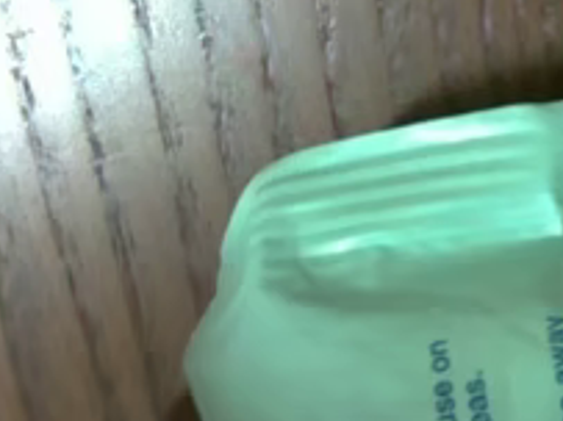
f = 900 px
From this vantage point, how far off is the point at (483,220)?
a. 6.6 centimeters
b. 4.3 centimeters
a
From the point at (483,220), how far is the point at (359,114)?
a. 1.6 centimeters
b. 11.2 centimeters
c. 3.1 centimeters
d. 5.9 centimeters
c
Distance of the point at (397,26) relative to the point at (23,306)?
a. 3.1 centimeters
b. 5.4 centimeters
b
